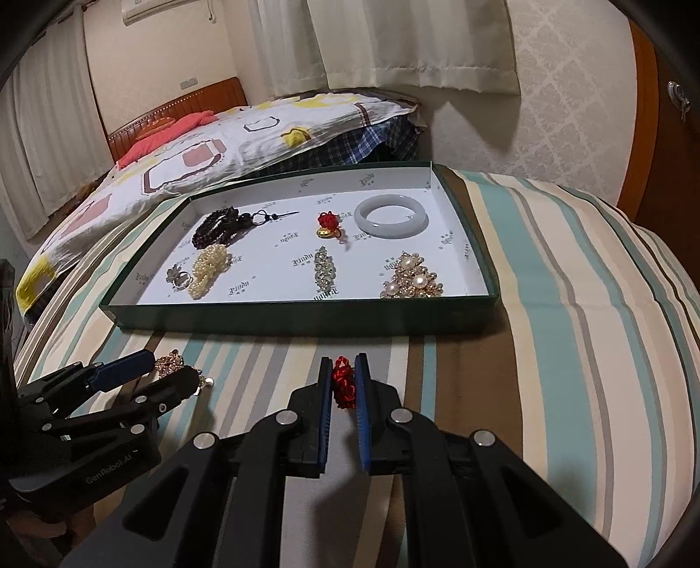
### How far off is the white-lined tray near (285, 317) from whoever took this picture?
approximately 15.5 centimeters

